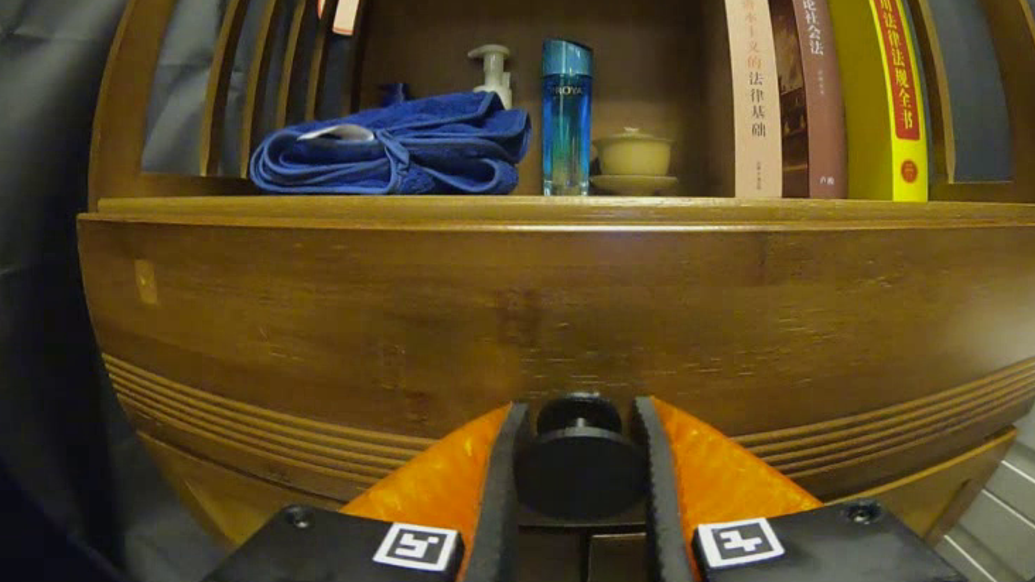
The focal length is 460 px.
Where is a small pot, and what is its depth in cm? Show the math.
Location: (636, 153)
Opposite edges: (597, 150), (669, 153)
Span in the image = √((669 - 597)² + (153 - 150)²) = 72 px
Actual span ≈ 7.8 cm
Depth = focal length × actual span / span in the image = 460 × 7.8 / 72 = 49.8 cm
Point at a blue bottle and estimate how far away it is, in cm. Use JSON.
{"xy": [567, 57], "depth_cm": 48.6}
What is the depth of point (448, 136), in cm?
29.6
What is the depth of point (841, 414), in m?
0.15
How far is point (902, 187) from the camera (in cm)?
31.4
